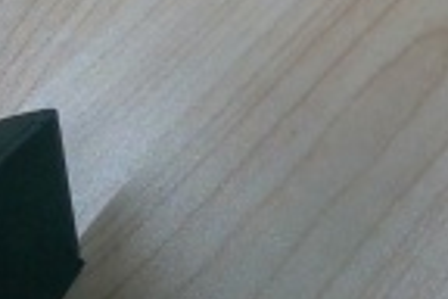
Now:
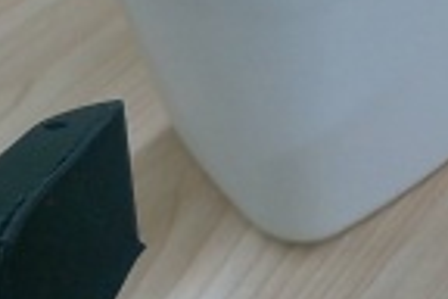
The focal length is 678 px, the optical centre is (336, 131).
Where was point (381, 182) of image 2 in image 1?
out of view
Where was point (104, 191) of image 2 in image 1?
on the gripper
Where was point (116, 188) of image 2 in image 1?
on the gripper
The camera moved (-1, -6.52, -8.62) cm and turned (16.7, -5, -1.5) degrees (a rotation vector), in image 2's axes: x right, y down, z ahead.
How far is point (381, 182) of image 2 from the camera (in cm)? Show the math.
In image 1: out of view, so can't triangulate
Depth by eye ≈ 23.0 cm
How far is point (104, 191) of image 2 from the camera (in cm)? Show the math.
In image 1: it moves with the camera, so can't triangulate
Depth by eye ≈ 8.6 cm
